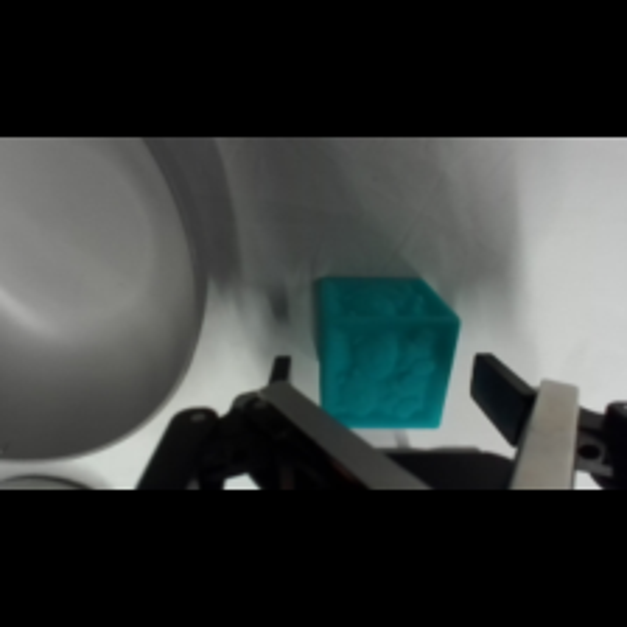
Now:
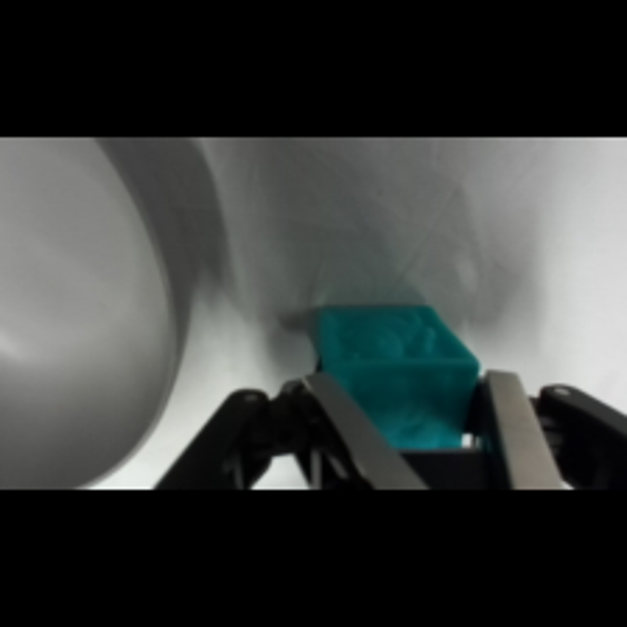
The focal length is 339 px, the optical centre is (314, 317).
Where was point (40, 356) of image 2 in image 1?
[68, 331]
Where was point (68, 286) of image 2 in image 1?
[94, 266]
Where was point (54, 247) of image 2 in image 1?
[81, 230]
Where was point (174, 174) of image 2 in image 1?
[191, 163]
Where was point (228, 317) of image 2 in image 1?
[238, 293]
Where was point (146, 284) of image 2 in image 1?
[165, 263]
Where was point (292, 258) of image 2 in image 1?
[296, 239]
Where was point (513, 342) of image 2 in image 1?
[494, 314]
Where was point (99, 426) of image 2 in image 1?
[126, 390]
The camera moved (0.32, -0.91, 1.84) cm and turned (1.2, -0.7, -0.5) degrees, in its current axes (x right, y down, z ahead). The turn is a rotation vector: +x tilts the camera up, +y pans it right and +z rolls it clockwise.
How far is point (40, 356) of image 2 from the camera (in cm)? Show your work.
In image 1: (68, 331)
Lens distortion: small
With the camera's turn undone = (68, 331) rotated by (-1.2, 0.7, 0.5) degrees = (74, 336)
Parallax in x = 74 − 40 = 34 px
Pixels from centre = 74 − 314 = -240 px
Depth = (focal length × move right − pixels from centre × move ahead) ÷ parallax = (339 × 0.32 − (-240) × 1.84) ÷ 34 = (108.48 − (-441.6)) ÷ 34 = 550.08 ÷ 34 = 16.2 cm
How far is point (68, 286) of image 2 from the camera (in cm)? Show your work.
In image 1: (94, 266)
Lens distortion: small
With the camera's turn undone = (94, 266) rotated by (-1.2, 0.7, 0.5) degrees = (101, 272)
Parallax in x = 101 − 68 = 33 px
Pixels from centre = 101 − 314 = -213 px
Depth = (focal length × move right − pixels from centre × move ahead) ÷ parallax = (339 × 0.32 − (-213) × 1.84) ÷ 33 = (108.48 − (-391.92)) ÷ 33 = 500.4 ÷ 33 = 15.2 cm
